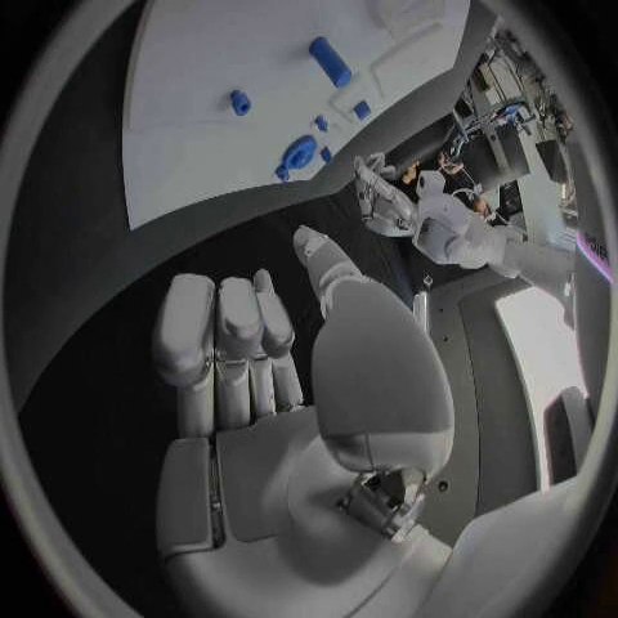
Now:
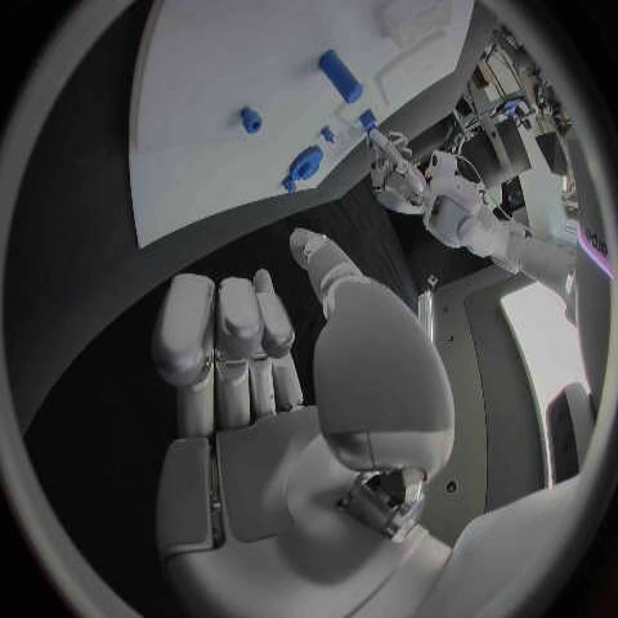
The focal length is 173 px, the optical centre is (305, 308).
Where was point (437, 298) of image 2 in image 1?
[431, 298]
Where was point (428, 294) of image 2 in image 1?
[422, 294]
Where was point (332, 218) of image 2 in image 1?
[329, 213]
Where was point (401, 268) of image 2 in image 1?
[397, 267]
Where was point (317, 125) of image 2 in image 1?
[310, 113]
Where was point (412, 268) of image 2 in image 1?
[408, 268]
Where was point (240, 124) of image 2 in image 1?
[229, 106]
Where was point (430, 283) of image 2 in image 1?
[426, 284]
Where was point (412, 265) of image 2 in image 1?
[408, 265]
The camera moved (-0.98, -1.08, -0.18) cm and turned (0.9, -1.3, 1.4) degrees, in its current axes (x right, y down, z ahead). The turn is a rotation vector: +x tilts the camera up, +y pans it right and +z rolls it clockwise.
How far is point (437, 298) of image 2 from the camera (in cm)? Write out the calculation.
Same point in image 1: (431, 298)
Lens distortion: too large to triangulate
Depth ≈ 221.1 cm
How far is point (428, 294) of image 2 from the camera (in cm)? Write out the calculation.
Same point in image 1: (422, 294)
Lens distortion: too large to triangulate
Depth ≈ 235.5 cm
